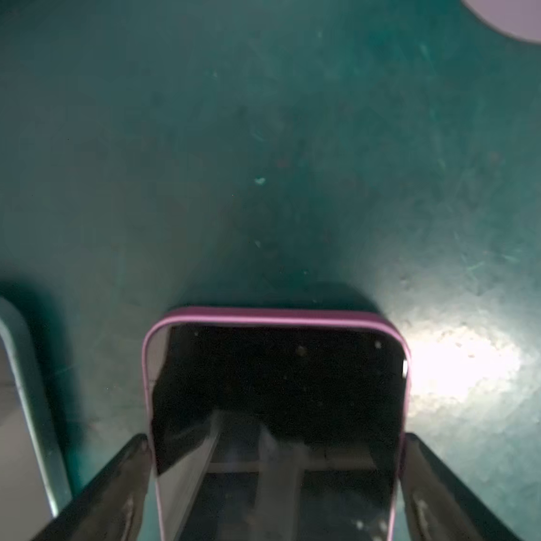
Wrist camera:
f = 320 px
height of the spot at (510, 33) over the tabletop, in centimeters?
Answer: 0.0 centimetres
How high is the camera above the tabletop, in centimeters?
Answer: 8.6 centimetres
